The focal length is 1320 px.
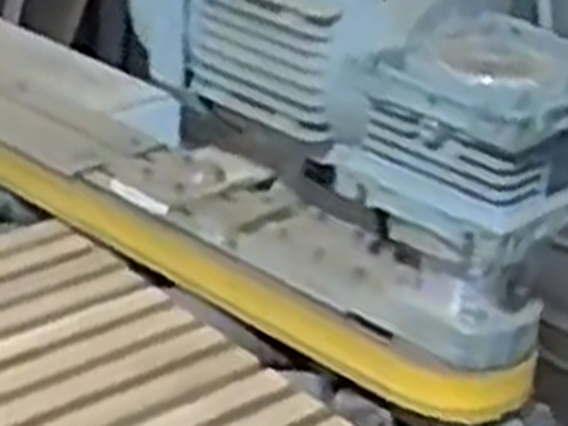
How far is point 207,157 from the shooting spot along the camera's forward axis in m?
1.002

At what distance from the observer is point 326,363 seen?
2.755 feet

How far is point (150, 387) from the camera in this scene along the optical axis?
0.792 metres

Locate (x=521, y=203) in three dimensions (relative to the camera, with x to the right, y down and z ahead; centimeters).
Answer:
(12.9, -0.5, 71.8)

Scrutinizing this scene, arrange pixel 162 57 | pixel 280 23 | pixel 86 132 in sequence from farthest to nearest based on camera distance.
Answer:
pixel 86 132 → pixel 162 57 → pixel 280 23

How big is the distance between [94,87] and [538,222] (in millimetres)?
705

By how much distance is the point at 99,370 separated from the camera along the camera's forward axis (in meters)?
0.805

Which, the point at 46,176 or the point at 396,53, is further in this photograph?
the point at 46,176

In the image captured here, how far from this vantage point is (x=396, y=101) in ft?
2.409

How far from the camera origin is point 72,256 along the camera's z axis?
0.928 metres

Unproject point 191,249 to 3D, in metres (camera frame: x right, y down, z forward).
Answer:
(-0.063, 0.025, 0.906)

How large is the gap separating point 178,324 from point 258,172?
190mm

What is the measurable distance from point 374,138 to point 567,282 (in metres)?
1.113

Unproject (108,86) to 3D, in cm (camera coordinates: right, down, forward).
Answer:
(-17.5, -12.7, 133.6)

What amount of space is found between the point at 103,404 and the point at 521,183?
10.86 inches

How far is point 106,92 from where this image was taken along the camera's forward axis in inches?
52.38

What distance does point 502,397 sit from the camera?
78.0 centimetres

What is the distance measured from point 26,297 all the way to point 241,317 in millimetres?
145

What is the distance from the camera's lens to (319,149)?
859 mm

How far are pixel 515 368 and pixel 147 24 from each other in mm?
371

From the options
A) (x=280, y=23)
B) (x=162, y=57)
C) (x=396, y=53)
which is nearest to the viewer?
(x=396, y=53)

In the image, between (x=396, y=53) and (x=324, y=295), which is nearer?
(x=396, y=53)

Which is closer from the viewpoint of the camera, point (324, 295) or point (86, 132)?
point (324, 295)
